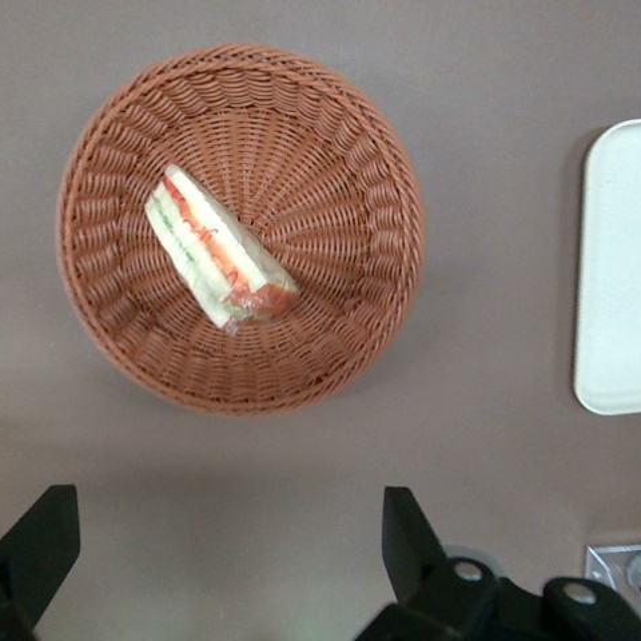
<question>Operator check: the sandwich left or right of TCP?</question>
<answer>left</answer>
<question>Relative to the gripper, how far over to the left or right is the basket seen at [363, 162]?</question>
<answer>8.6 cm right</answer>
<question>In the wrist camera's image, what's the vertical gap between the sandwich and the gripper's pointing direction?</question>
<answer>6.9 cm up</answer>
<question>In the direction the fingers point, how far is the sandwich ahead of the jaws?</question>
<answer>21.4 cm</answer>
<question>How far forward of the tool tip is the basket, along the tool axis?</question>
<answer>27.8 cm</answer>
